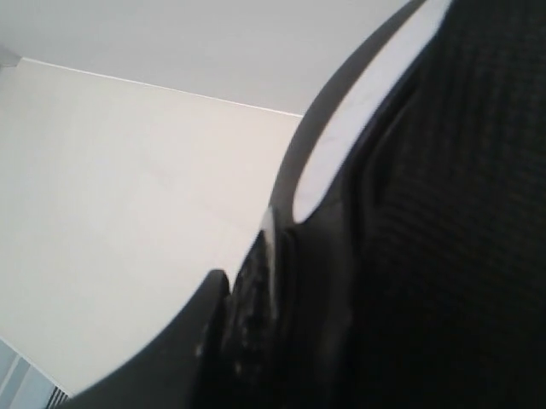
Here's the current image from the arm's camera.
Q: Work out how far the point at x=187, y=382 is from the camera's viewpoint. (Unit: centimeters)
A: Roughly 6.6 centimeters.
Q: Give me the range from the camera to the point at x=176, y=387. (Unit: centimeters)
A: Estimated at 6.4 centimeters.
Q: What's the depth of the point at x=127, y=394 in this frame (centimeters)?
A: The depth is 6.2 centimeters.
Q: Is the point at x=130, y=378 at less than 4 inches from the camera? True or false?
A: True
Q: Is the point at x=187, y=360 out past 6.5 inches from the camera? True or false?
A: False
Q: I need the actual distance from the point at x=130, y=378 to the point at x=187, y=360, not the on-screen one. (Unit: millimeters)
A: approx 10 millimeters
